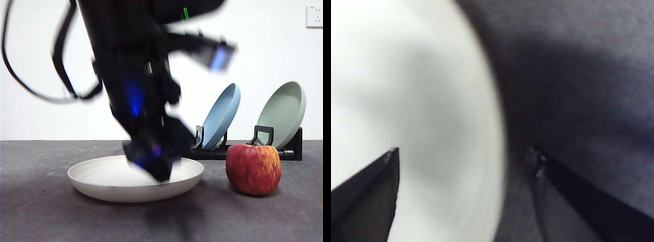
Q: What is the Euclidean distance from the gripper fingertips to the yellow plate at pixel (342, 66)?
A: 95 millimeters
